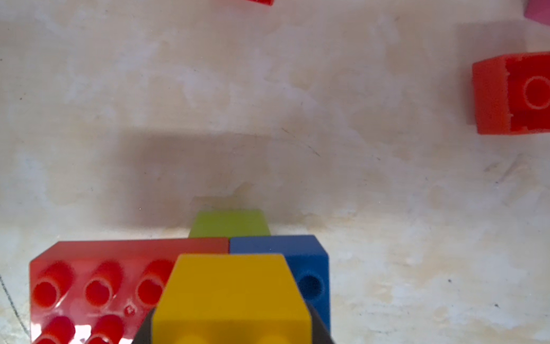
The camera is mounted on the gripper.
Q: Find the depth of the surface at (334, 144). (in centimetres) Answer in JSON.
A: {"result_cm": 17.7}
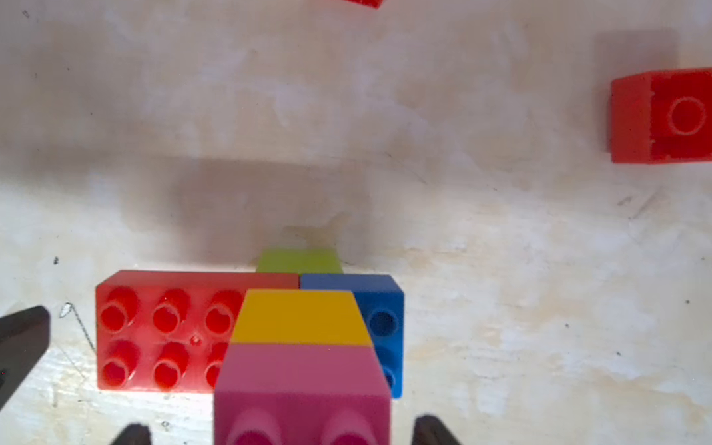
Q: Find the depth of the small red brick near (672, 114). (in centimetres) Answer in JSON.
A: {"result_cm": 18.7}
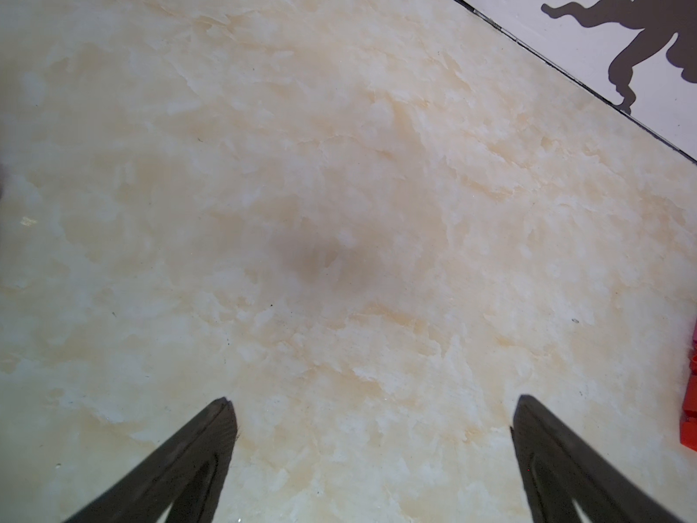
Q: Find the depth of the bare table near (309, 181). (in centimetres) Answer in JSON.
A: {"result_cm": 23.6}
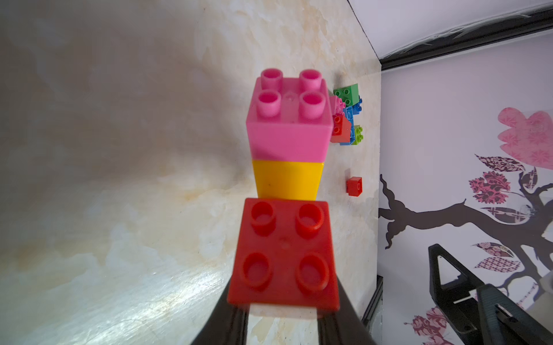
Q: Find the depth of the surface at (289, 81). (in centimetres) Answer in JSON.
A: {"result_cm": 8.2}
